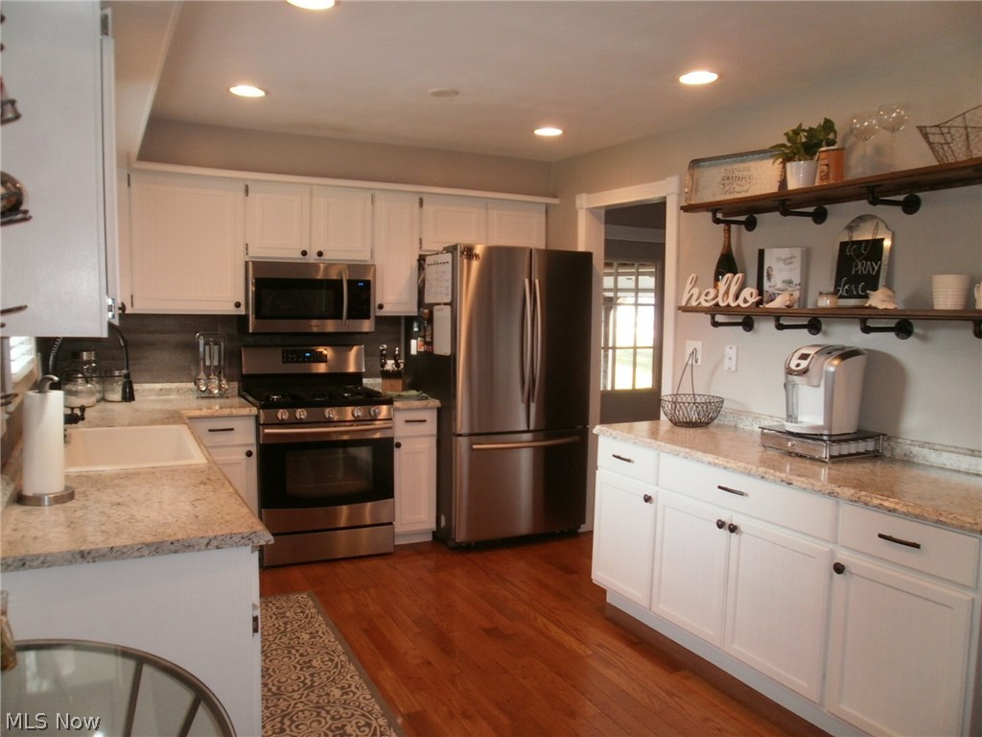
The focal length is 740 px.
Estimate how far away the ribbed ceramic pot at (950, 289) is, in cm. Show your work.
Opposite edges: (931, 292), (969, 292)
Physical span ≈ 13.1 cm
Span in pixels = 969 - 931 = 38 px
Depth = focal length * physical span / span in pixels = 740 * 13.1 / 38 = 255.1 cm
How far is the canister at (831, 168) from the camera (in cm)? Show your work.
Opposite edges: (830, 147), (830, 184)
Physical span ≈ 14.8 cm
Span in pixels = 184 - 147 = 37 px
Depth = focal length * physical span / span in pixels = 740 * 14.8 / 37 = 296.0 cm
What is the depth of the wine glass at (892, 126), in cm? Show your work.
Opposite edges: (893, 102), (893, 170)
Physical span ≈ 25.2 cm
Span in pixels = 170 - 102 = 68 px
Depth = focal length * physical span / span in pixels = 740 * 25.2 / 68 = 274.2 cm
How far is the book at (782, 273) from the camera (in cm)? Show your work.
Opposite edges: (793, 247), (793, 306)
Physical span ≈ 26.0 cm
Span in pixels = 306 - 247 = 59 px
Depth = focal length * physical span / span in pixels = 740 * 26.0 / 59 = 326.1 cm
